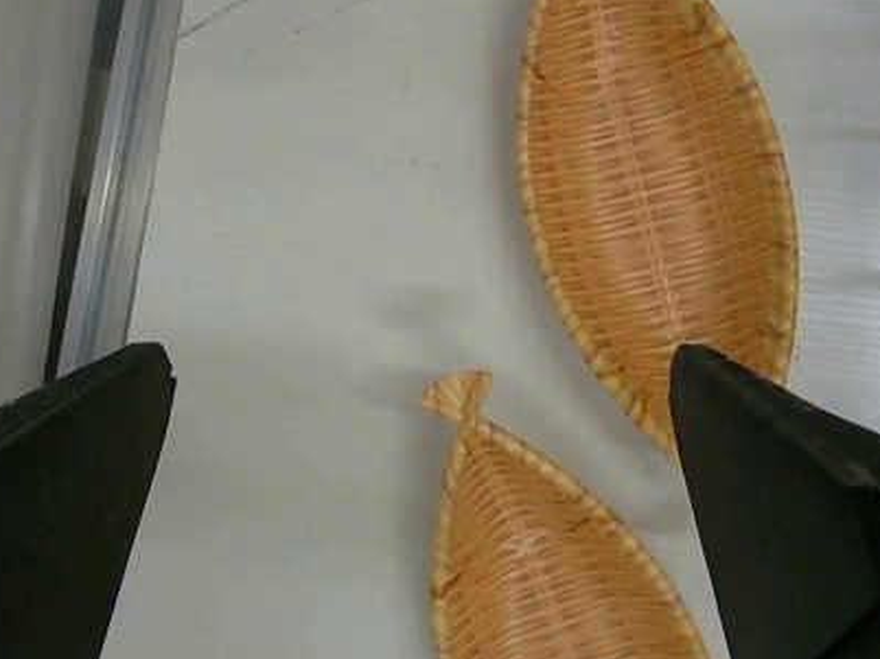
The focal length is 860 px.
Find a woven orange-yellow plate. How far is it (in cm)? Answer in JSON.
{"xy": [655, 176], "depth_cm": 37.3}
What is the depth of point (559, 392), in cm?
37.9
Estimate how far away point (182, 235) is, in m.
0.405
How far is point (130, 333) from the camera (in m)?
0.405
